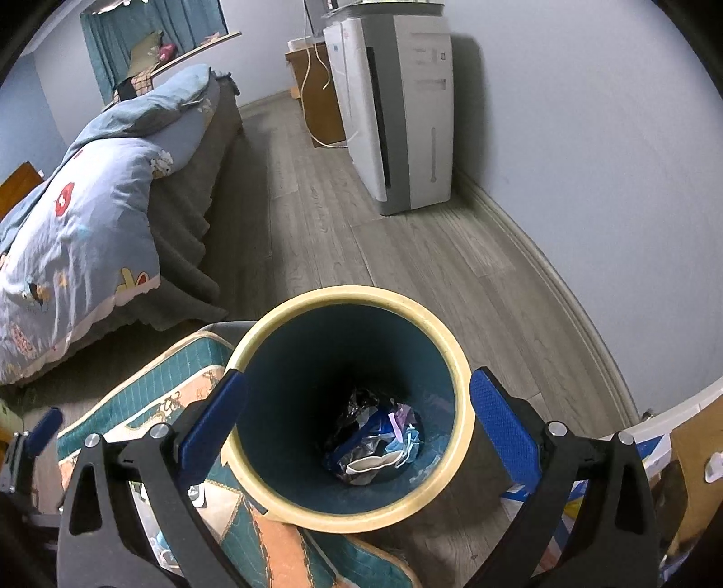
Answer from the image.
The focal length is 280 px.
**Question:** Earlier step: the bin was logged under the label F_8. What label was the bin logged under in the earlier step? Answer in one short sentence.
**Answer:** The bin was logged under the label F_8.

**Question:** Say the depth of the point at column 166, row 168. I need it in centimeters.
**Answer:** 43 cm

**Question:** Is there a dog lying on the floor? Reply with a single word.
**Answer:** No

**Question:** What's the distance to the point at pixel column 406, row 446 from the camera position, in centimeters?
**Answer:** 37 cm

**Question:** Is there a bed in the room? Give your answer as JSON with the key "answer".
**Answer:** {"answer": "yes"}

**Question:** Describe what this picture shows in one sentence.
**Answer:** A gripper with blue pads is positioned around a round bin with some trash inside, in a bedroom with a bed, a wood-look floor and a tall white and grey appliance.

